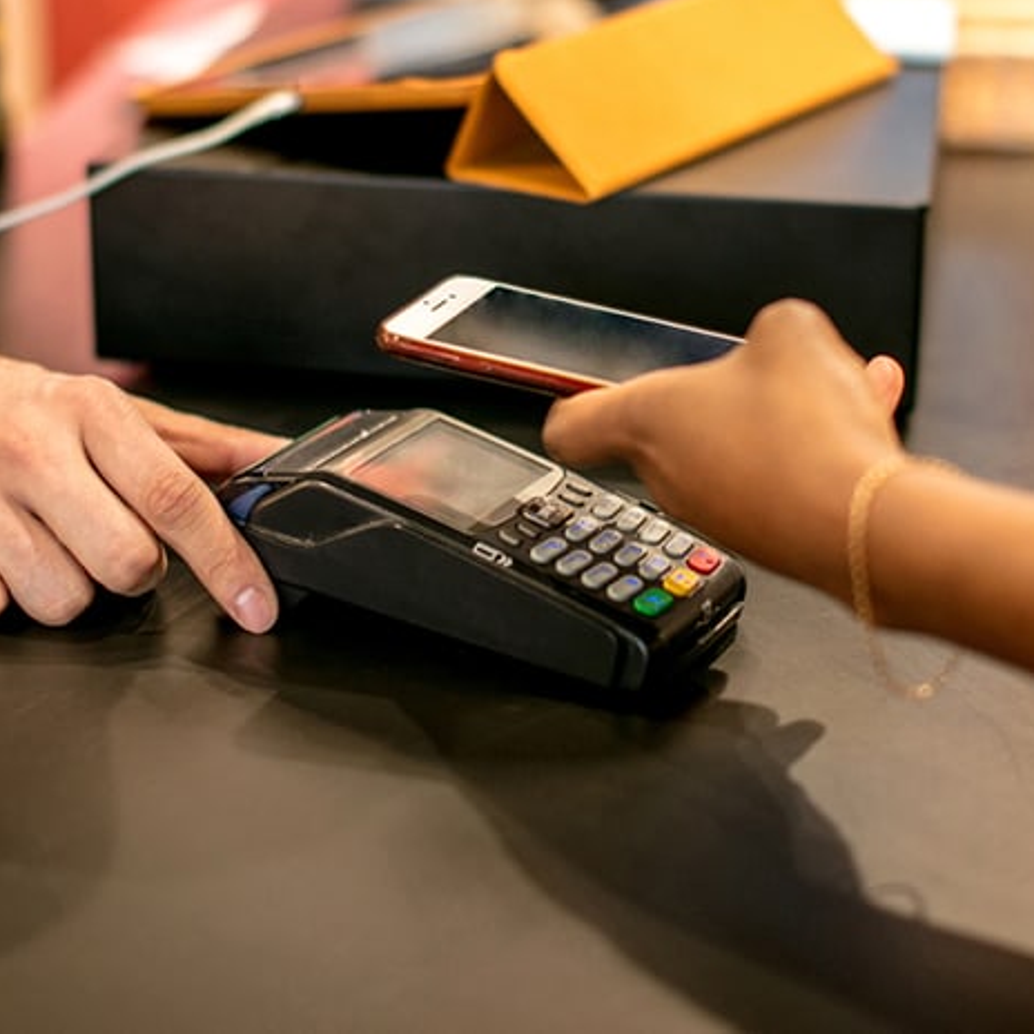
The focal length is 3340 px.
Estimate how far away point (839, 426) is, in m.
0.958
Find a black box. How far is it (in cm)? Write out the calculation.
Pixel: (413, 228)
Edge pixels: (92, 261), (928, 208)
Apparent size = sqrt((928 - 92)**2 + (261 - 208)**2) = 838 px
Actual size ~ 31.2 cm
Distance from the camera = focal length * actual size / apparent size = 3340 * 31.2 / 838 = 124.4 cm
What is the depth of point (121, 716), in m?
1.037
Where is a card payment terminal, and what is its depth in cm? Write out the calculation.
Pixel: (486, 549)
Edge pixels: (232, 478), (736, 625)
Apparent size = sqrt((736 - 232)**2 + (625 - 478)**2) = 525 px
Actual size ~ 16.7 cm
Distance from the camera = focal length * actual size / apparent size = 3340 * 16.7 / 525 = 106.2 cm
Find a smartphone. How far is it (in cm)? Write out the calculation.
Pixel: (540, 337)
Edge pixels: (379, 324), (727, 350)
Apparent size = sqrt((727 - 379)**2 + (350 - 324)**2) = 349 px
Actual size ~ 11.6 cm
Distance from the camera = focal length * actual size / apparent size = 3340 * 11.6 / 349 = 111.0 cm
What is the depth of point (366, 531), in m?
1.063
